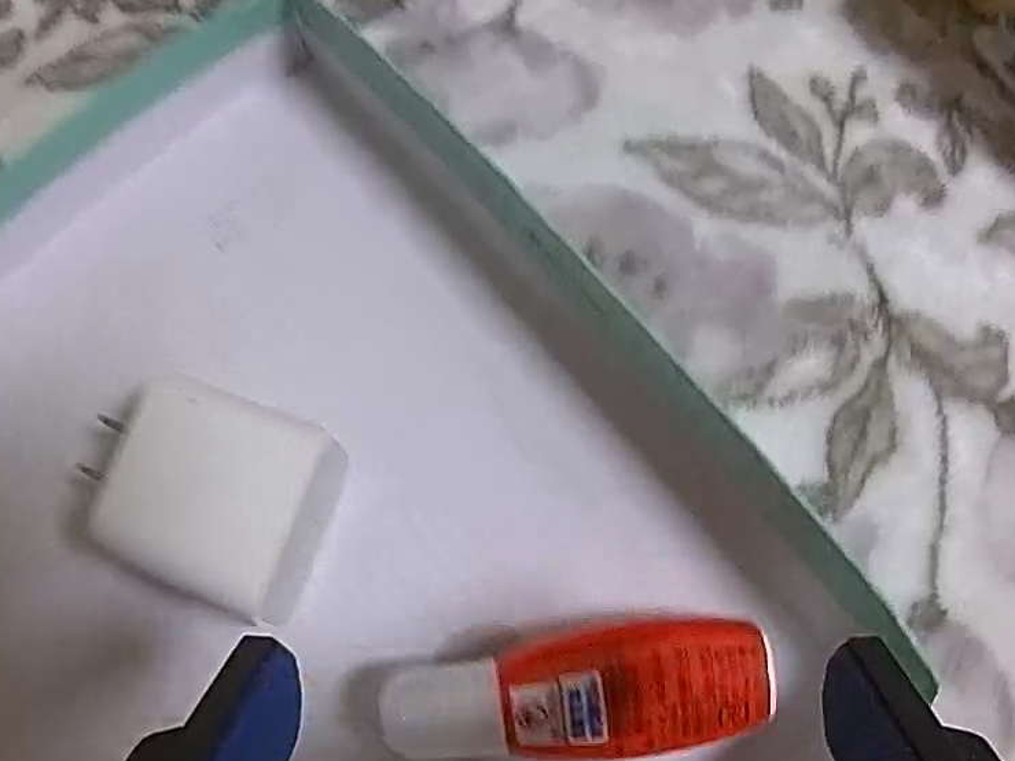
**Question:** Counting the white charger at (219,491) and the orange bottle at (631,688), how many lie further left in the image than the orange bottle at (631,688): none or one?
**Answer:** one

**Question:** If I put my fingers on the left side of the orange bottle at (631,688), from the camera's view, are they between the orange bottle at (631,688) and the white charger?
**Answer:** yes

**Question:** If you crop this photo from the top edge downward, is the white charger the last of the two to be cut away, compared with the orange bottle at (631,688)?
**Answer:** no

